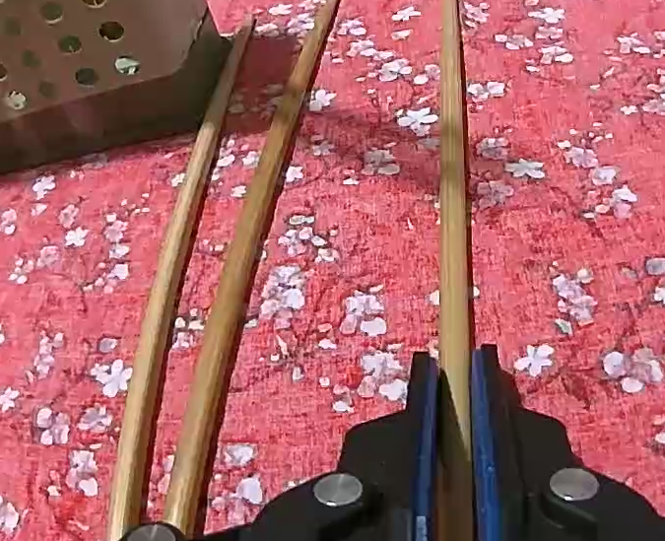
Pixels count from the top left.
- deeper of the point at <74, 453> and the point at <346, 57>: the point at <346, 57>
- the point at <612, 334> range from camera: 125mm
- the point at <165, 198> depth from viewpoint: 192mm
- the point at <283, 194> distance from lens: 178mm
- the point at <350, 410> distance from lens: 133mm
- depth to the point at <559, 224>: 147mm
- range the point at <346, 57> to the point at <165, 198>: 83mm
